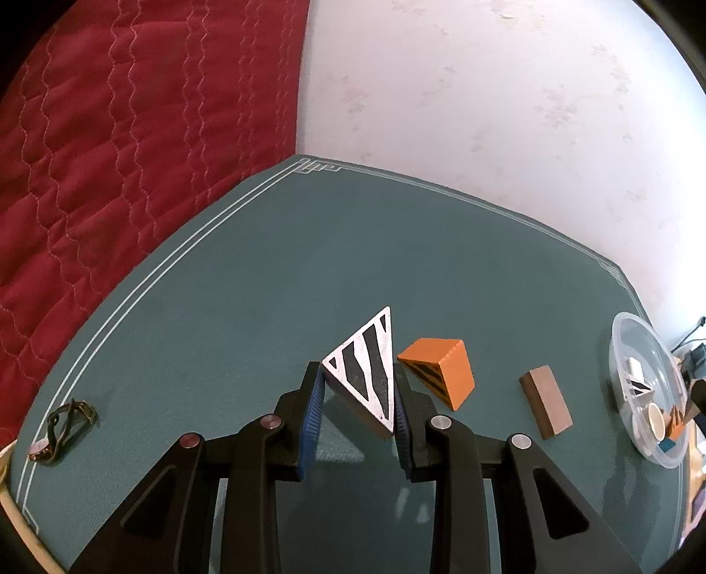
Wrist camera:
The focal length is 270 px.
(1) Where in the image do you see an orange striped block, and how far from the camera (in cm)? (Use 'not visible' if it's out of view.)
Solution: (446, 373), 16 cm
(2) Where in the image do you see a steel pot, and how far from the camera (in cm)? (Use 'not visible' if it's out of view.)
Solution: not visible
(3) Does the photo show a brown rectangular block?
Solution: Yes.
